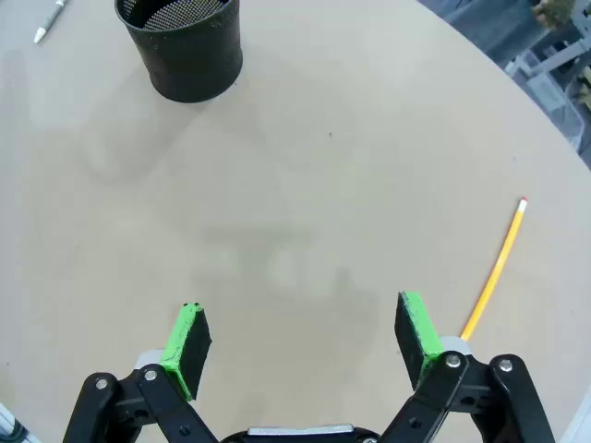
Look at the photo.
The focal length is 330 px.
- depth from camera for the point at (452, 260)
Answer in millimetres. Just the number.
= 266
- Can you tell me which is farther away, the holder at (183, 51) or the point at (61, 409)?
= point at (61, 409)
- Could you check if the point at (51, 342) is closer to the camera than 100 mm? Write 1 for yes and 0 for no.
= 0
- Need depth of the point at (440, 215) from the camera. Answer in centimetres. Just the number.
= 26.8
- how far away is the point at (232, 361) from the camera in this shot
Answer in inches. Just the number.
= 9.2
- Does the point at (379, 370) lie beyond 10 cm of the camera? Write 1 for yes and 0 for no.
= 1
